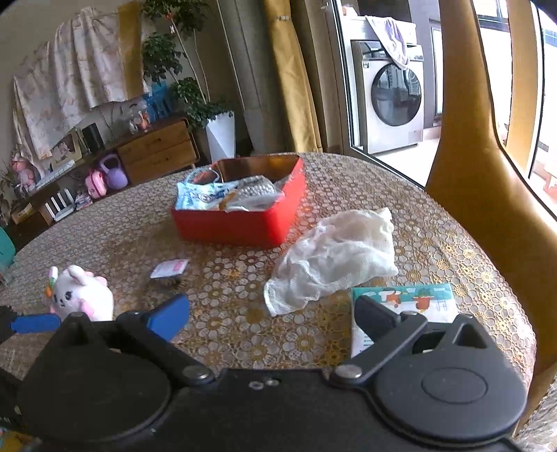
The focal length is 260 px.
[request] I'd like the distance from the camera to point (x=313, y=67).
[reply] 124.9 centimeters.
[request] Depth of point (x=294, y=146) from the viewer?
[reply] I'd estimate 155.0 centimeters.
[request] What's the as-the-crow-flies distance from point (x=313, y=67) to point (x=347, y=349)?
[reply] Best guess: 149.3 centimeters.
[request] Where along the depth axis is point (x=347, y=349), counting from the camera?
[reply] 22.9 centimeters from the camera.
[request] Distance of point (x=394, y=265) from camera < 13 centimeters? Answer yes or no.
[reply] no
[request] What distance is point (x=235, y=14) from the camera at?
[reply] Somewhere near 110.9 centimeters.
